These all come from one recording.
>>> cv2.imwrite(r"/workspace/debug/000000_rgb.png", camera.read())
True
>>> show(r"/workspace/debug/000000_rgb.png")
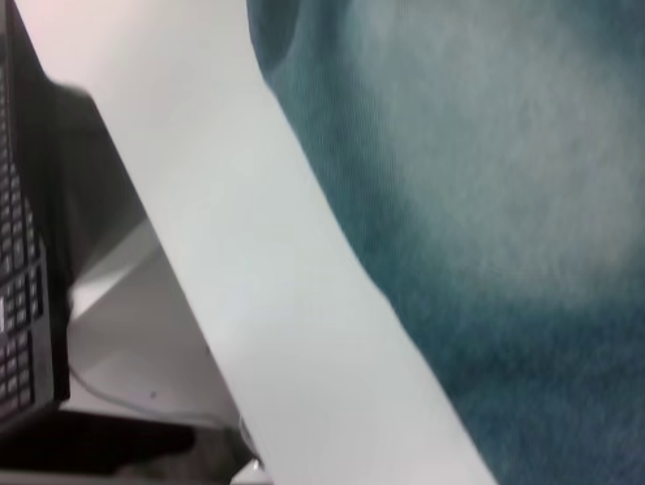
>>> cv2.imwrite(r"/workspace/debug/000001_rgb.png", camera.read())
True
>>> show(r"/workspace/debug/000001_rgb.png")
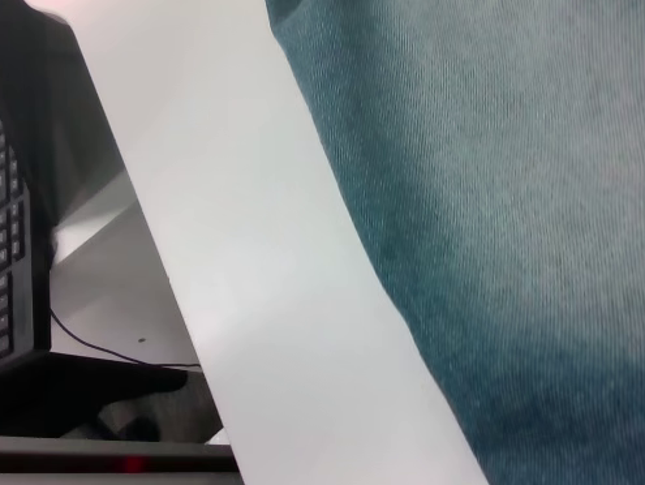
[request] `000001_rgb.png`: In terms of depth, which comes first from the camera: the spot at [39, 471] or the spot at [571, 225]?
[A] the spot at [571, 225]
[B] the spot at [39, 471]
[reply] [A]
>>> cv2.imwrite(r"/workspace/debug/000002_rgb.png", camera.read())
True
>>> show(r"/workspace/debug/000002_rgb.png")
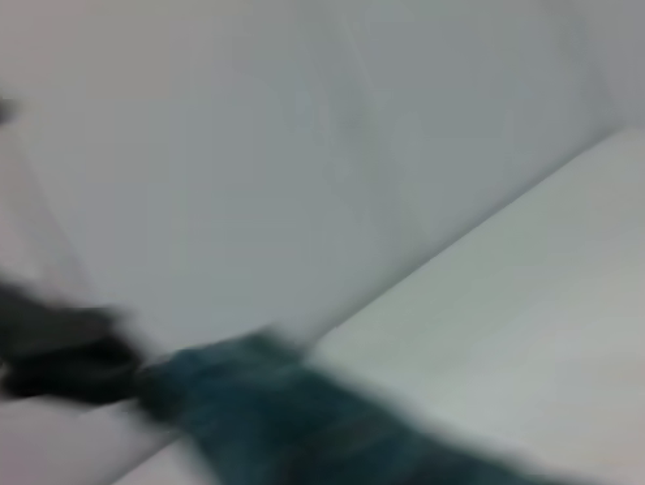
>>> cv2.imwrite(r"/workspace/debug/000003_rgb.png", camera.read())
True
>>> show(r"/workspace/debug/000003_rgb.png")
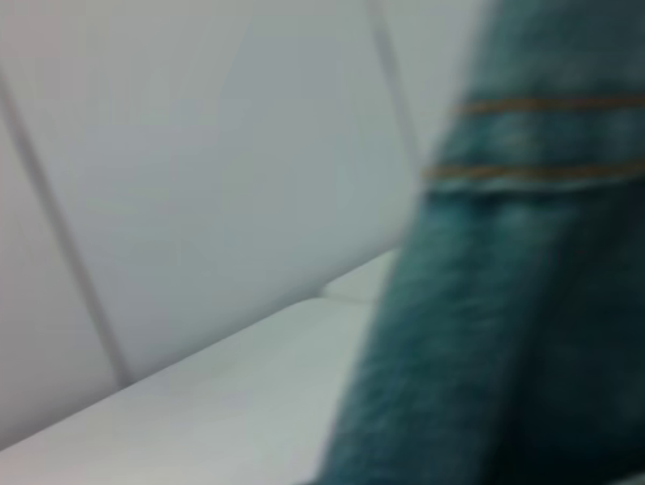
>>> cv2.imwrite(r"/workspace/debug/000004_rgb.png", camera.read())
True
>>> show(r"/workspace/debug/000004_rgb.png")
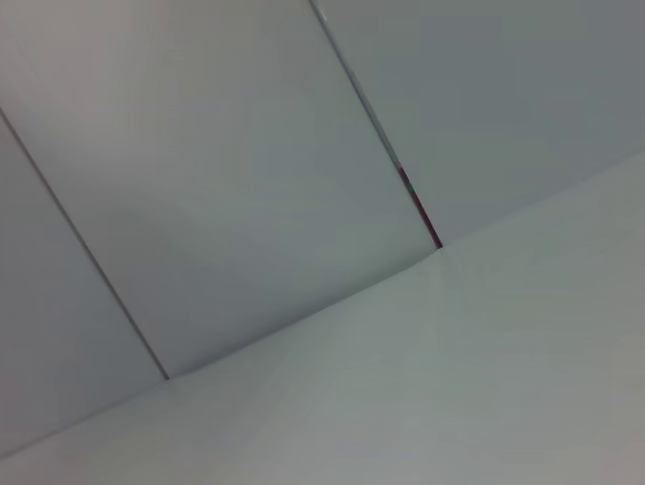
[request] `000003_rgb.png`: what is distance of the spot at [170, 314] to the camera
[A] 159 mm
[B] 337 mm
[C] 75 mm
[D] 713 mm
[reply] [D]
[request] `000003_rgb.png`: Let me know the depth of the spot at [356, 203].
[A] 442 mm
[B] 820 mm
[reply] [B]
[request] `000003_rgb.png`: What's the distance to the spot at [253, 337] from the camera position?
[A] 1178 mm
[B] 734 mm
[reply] [B]
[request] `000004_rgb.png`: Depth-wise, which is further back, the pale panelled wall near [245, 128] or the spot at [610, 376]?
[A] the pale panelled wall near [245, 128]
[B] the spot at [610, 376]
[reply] [A]
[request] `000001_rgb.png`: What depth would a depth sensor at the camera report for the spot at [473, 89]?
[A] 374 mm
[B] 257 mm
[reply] [B]
